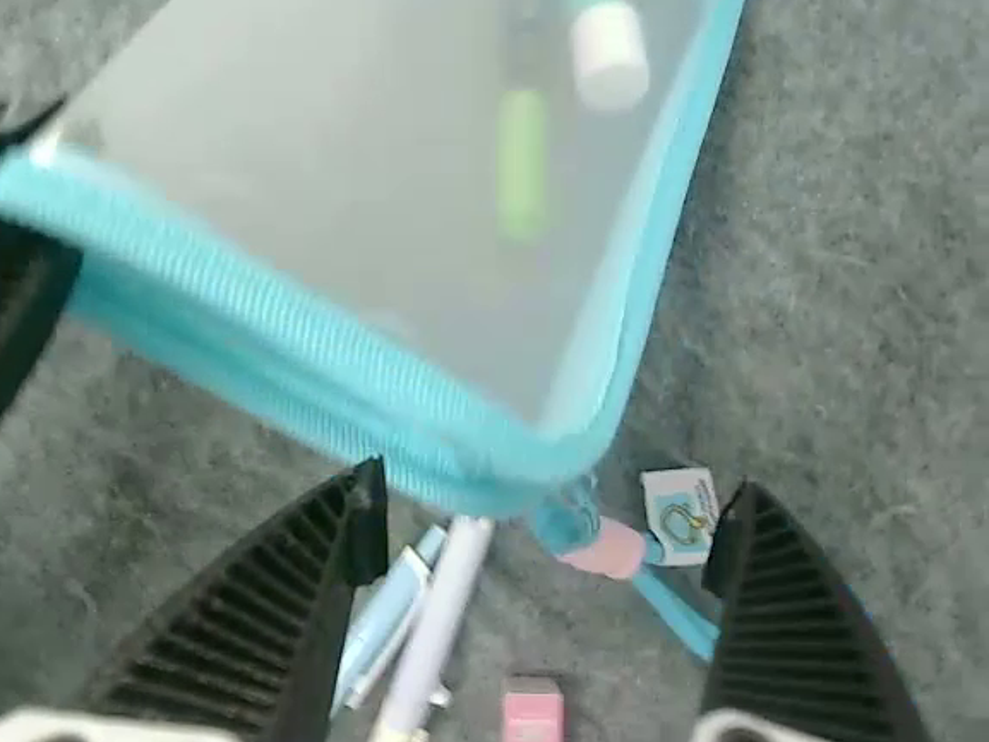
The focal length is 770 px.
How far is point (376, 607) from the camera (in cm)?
23.0
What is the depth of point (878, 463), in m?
0.249
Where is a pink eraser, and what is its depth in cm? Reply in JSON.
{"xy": [530, 717], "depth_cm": 22.3}
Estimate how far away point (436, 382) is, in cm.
14.7
